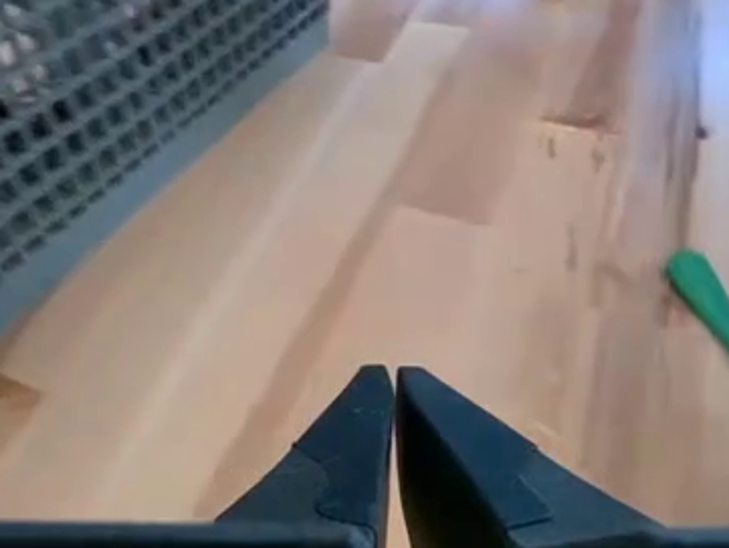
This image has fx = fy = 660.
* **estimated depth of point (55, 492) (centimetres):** 20.5
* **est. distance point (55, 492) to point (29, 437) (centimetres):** 2.5
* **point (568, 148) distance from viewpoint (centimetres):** 32.4
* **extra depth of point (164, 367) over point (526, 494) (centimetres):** 17.3
